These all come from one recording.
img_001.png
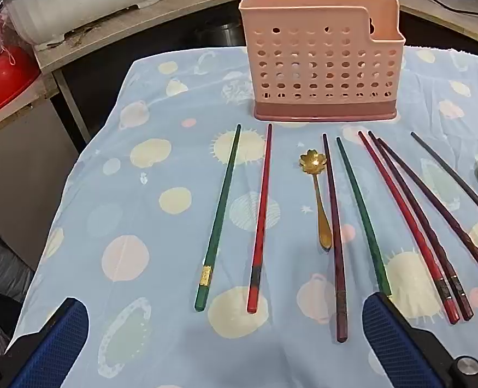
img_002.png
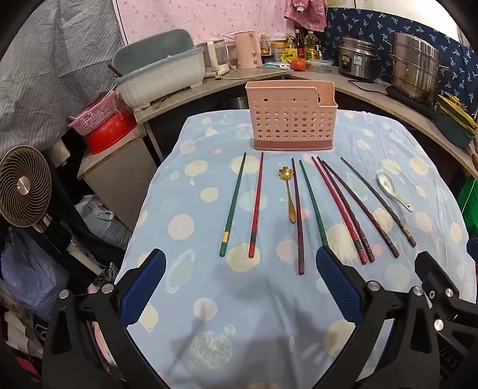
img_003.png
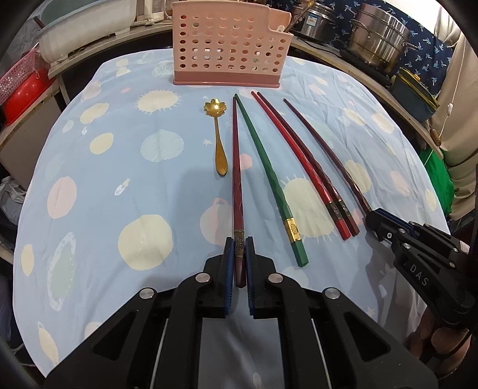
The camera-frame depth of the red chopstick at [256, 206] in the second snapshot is 12 inches.
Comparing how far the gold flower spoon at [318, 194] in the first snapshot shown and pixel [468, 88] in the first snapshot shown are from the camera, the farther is pixel [468, 88] in the first snapshot shown.
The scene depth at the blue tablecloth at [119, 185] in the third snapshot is 6 inches.
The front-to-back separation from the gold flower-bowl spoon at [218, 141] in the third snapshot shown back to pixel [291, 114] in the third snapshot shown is 2 inches.
